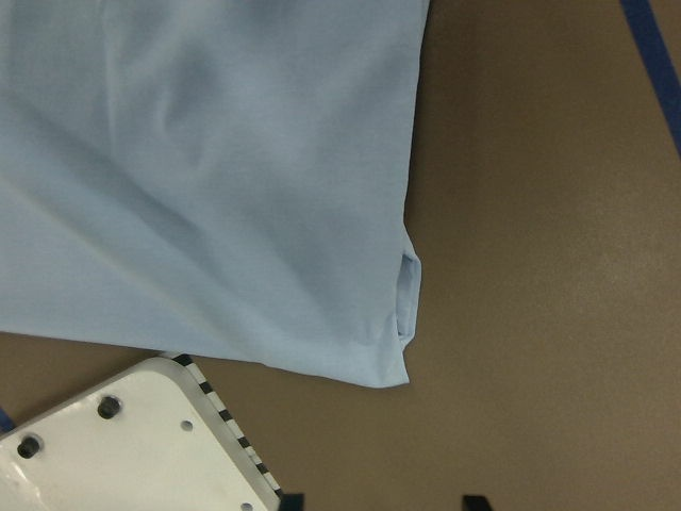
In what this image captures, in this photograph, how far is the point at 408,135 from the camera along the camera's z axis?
0.223 metres

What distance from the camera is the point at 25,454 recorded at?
0.293m

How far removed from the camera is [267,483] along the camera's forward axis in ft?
0.938

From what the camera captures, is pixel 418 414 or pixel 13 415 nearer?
pixel 418 414

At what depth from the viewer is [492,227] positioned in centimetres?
23.1

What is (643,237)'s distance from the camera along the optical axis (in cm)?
22.6

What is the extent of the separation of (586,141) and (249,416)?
21.9 centimetres

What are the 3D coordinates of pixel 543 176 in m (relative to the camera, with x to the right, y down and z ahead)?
(0.091, -0.035, 0.222)

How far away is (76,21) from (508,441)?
0.973ft

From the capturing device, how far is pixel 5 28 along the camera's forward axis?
0.229 m

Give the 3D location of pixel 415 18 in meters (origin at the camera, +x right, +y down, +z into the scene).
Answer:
(0.031, -0.100, 0.210)

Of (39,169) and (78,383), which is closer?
(39,169)

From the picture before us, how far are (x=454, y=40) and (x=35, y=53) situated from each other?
0.635ft

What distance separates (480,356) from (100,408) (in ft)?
0.696

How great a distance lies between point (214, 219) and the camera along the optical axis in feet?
0.798

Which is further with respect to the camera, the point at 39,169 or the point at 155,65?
the point at 39,169

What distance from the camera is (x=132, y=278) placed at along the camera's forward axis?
0.828 ft

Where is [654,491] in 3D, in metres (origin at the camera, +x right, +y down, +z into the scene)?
(0.167, 0.127, 0.261)

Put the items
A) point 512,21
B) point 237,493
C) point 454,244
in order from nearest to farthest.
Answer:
1. point 512,21
2. point 454,244
3. point 237,493

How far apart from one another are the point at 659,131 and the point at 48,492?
15.18 inches

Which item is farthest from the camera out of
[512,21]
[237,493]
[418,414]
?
[237,493]

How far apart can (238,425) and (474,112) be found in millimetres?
205

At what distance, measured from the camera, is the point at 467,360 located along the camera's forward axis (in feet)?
0.824
